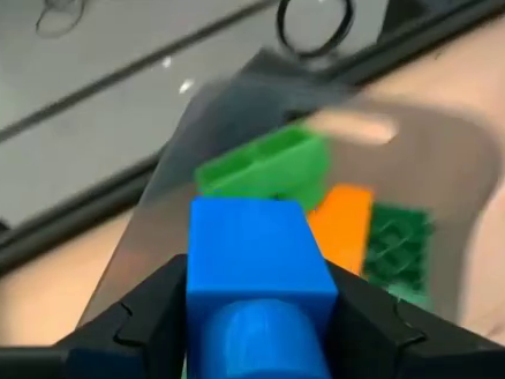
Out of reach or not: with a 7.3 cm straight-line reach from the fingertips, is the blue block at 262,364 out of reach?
No.
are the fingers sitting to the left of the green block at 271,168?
Yes.
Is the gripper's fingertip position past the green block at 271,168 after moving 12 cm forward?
Yes.
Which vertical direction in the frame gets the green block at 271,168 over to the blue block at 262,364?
down
